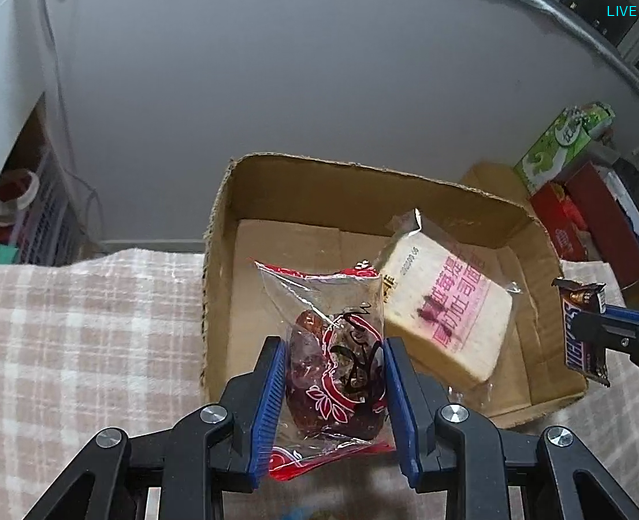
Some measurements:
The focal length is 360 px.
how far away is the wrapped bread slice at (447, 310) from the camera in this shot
The depth is 22.2 centimetres.
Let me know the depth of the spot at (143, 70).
About 48.1 centimetres.
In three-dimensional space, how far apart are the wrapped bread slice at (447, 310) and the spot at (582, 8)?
Just about 185.0 centimetres.
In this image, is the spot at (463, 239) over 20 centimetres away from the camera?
Yes
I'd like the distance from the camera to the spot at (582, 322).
The spot at (582, 322) sits about 16.5 centimetres away.
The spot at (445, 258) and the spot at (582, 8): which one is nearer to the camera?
Going with the spot at (445, 258).
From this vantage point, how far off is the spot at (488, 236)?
It's 29.7 centimetres away.
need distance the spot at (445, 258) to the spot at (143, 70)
55.2 centimetres
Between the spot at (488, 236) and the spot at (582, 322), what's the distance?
Close to 14.4 centimetres.
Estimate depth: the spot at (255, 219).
Approximately 25.9 centimetres.
